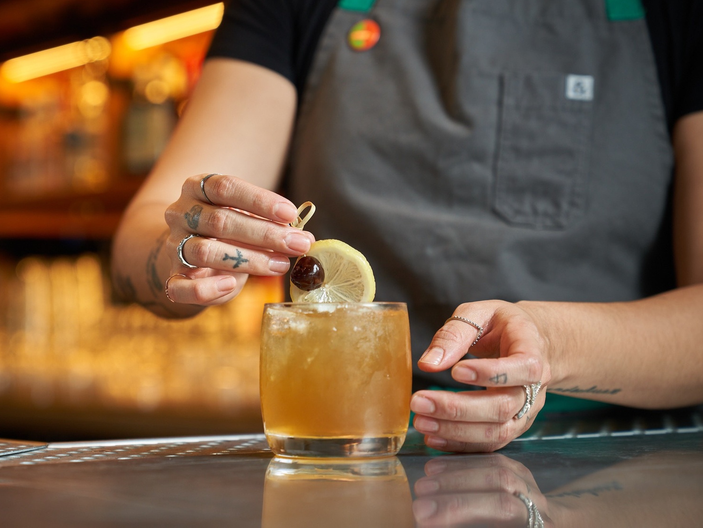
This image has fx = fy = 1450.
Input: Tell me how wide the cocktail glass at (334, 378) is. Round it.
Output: 4 inches
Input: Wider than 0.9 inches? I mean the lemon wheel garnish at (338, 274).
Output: yes
